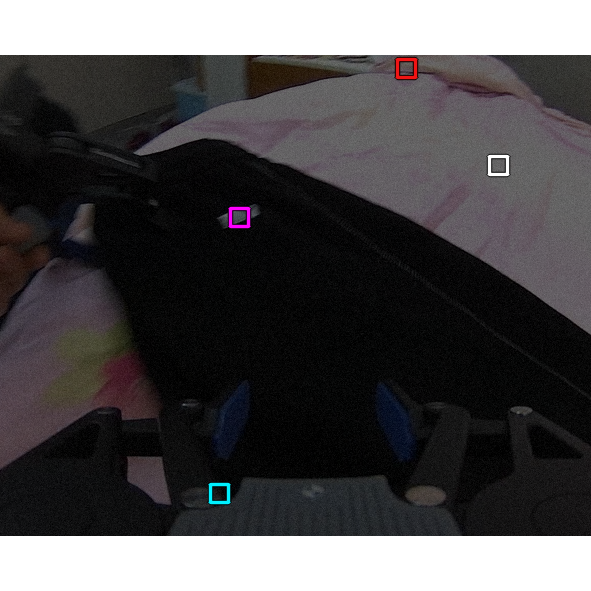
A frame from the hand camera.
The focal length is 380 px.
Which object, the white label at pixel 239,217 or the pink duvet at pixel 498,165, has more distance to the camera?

The pink duvet

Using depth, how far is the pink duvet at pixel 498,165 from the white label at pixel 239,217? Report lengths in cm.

Approx. 35 cm

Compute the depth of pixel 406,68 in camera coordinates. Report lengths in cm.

Approx. 77 cm

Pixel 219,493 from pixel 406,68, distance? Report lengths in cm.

Approx. 95 cm

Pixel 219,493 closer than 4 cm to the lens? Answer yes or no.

No

